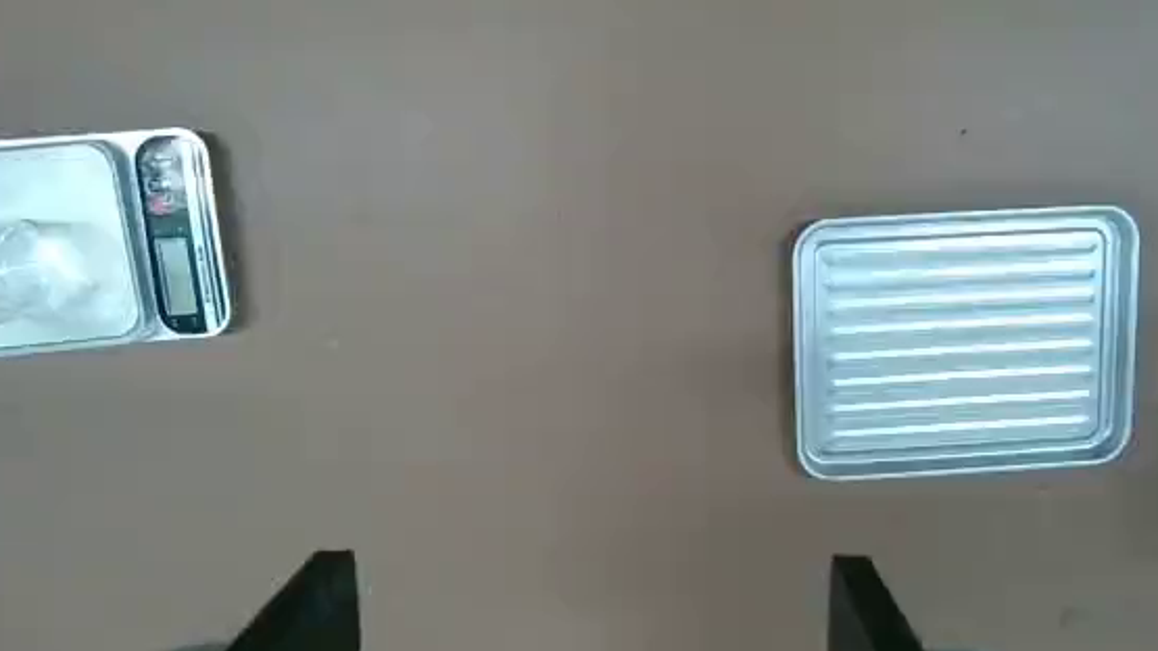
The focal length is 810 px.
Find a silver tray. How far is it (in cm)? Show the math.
Pixel: (965, 341)
Edge pixels: (795, 351), (1133, 335)
Span in the image = sqrt((1133 - 795)^2 + (351 - 335)^2) = 338 px
Real span ≈ 25.7 cm
Distance = focal length * real span / span in the image = 810 * 25.7 / 338 = 61.6 cm
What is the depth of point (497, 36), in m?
0.571
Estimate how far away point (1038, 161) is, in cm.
59.3
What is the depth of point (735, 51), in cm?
57.6
